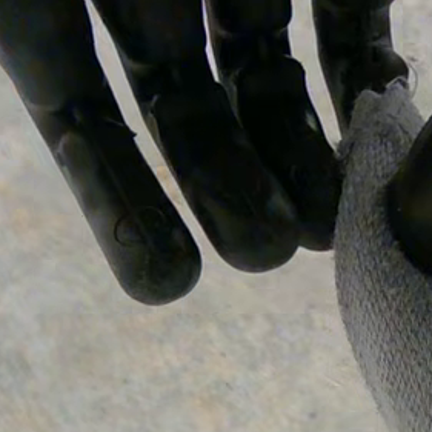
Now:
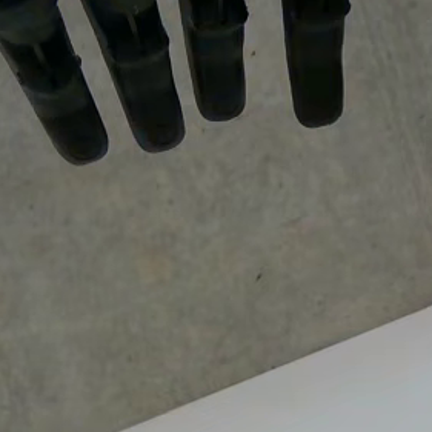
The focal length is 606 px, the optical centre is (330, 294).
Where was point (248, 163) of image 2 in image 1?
[293, 309]
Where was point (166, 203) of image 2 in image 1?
[219, 355]
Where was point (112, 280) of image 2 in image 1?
out of view
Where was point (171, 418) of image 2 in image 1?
out of view
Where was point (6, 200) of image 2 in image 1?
[67, 369]
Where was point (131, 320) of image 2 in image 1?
out of view
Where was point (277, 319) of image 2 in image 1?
out of view
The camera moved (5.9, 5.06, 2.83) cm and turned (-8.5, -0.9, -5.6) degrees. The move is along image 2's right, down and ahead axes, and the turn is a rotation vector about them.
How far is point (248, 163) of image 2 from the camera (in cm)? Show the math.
Same point in image 1: (293, 309)
Lens distortion: small
Without the rotation = (293, 309) rotated by (8.5, 0.9, 5.6) degrees = (305, 216)
Disparity in x = 305 - 248 = 57 px
Pixels from centre = 305 - 330 = -25 px
Depth = (focal length · move right - pixels from centre · move ahead) / disparity = (606 · 5.9 - (-25) · 2.83) / 57 = (3575.4 - (-70.75)) / 57 = 3646.15 / 57 = 64.0 cm
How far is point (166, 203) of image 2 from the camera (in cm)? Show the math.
Same point in image 1: (219, 355)
Lens distortion: small
Without the rotation = (219, 355) rotated by (8.5, 0.9, 5.6) degrees = (228, 254)
Disparity in x = 228 - 166 = 62 px
Pixels from centre = 228 - 330 = -102 px
Depth = (focal length · move right - pixels from centre · move ahead) / disparity = (606 · 5.9 - (-102) · 2.83) / 62 = (3575.4 - (-288.66)) / 62 = 3864.06 / 62 = 62.3 cm
